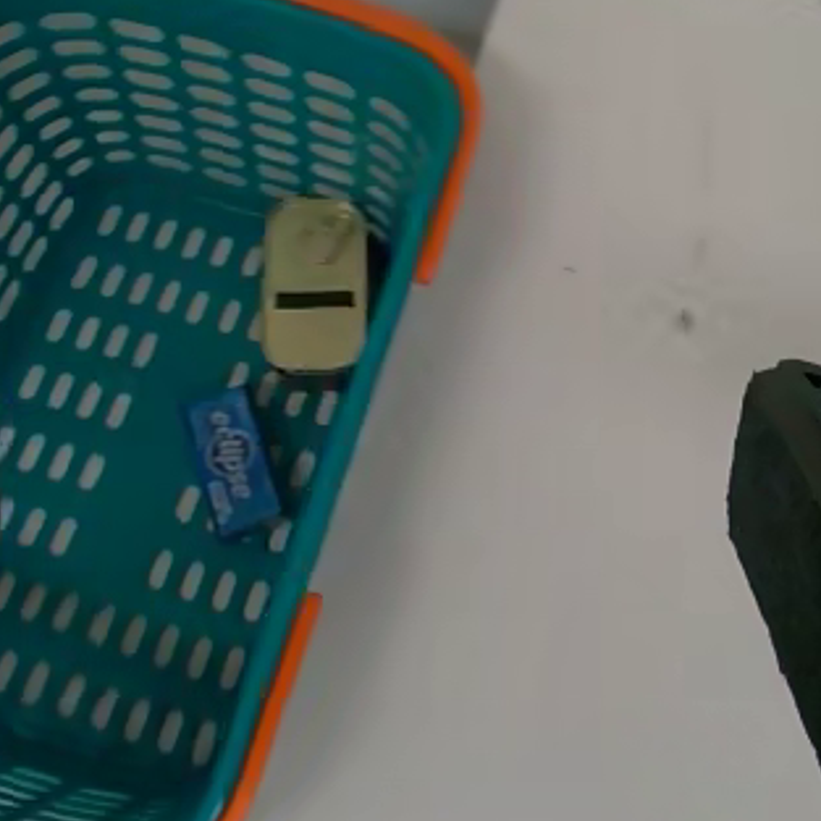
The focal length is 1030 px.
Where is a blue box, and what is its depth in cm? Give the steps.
Location: (232, 462)
Edges: (212, 398), (252, 531)
Span in pixels = √((252 - 212)² + (531 - 398)²) = 139 px
Physical span ≈ 7.6 cm
Distance = focal length · physical span / span in pixels = 1030 · 7.6 / 139 = 56.3 cm
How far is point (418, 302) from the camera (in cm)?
46.1
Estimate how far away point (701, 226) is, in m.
0.483
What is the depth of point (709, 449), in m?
0.441
